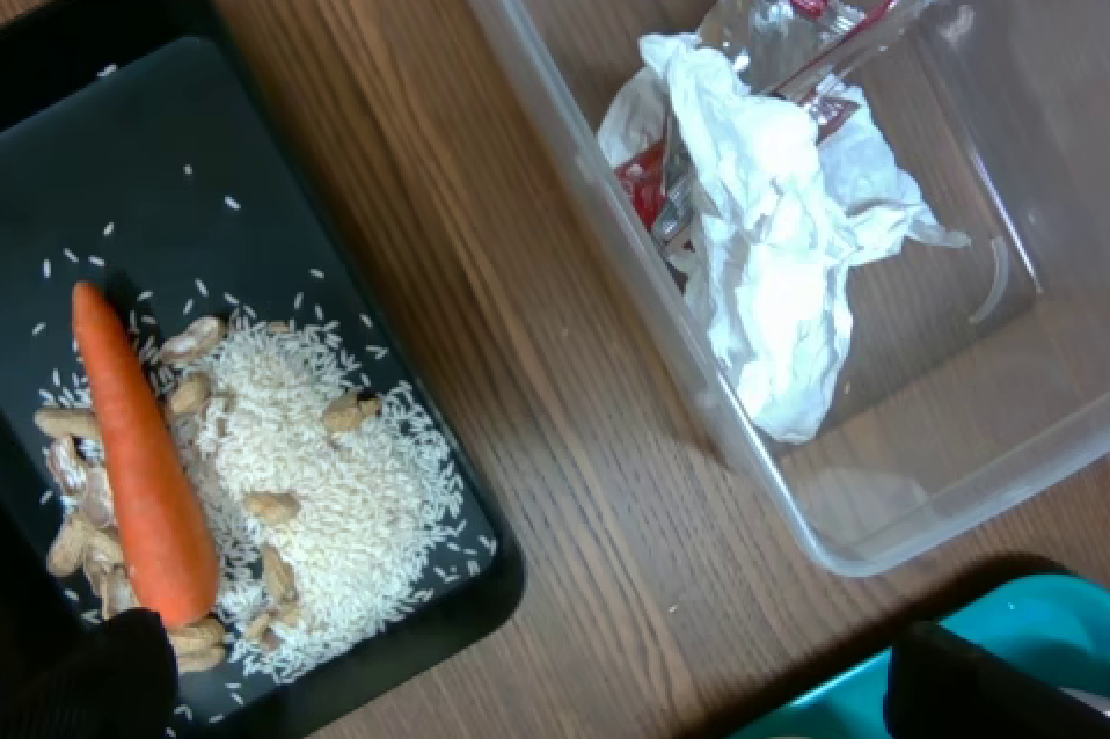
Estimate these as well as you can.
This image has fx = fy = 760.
Of the right or left border of the picture, which does the tub @ (879,545) sit away from?
(A) right
(B) left
-> (B)
If you number the objects in this photo along a horizontal line so that the wrapper gets a smaller number than the carrot, do you start counting from the left or right?
(A) left
(B) right
-> (B)
Taking error as where the robot ended minus where it should be, in image x increasing rightward: if it should be at the wrapper but ended at the carrot, is the error positive or negative?
(A) negative
(B) positive
-> (A)
Should someone behind the camera, looking the same way, grab the tub @ (879,545) with their left or right hand to avoid reaching across their body?
(A) left
(B) right
-> (B)
